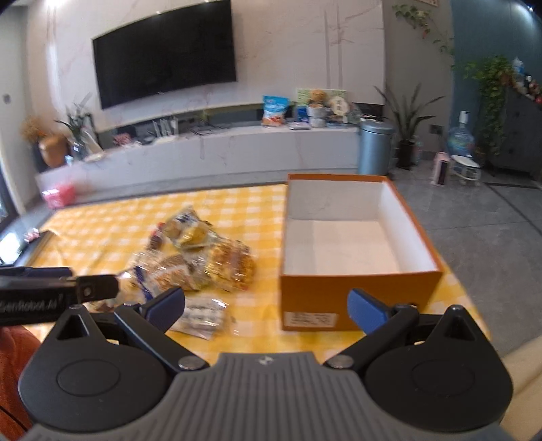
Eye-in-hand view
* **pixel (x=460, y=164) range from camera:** 1.56 m.
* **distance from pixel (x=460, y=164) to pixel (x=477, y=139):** 0.64 m.
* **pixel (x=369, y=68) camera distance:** 1.59 m.
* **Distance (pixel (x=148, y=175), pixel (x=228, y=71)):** 1.00 m.
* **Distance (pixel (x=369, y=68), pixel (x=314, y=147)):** 0.83 m.
